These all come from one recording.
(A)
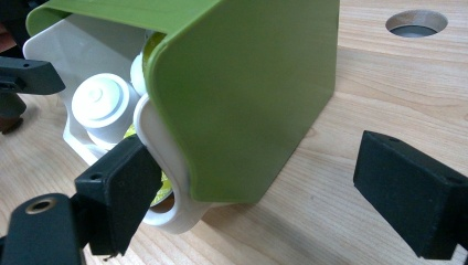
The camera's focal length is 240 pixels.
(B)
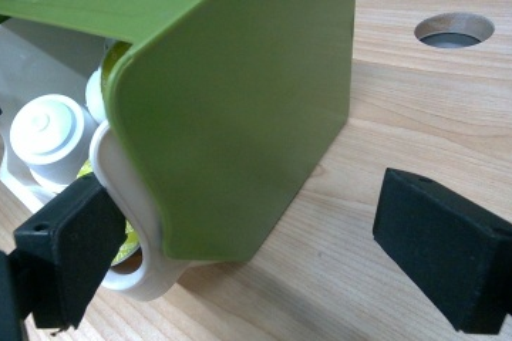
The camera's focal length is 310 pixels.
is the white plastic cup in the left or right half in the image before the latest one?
left
